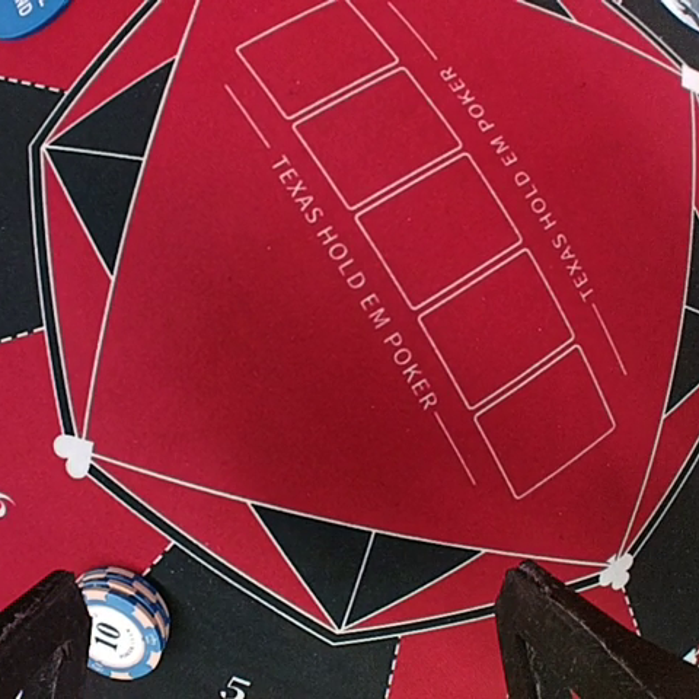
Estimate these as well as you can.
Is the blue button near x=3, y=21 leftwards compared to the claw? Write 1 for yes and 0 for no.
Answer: 1
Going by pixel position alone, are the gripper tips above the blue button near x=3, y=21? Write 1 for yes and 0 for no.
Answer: 0
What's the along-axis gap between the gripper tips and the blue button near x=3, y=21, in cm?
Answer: Roughly 13.5cm
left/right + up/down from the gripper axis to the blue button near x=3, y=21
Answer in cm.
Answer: Left: 11.9cm, then up: 14.5cm
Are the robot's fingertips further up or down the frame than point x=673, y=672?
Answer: Up
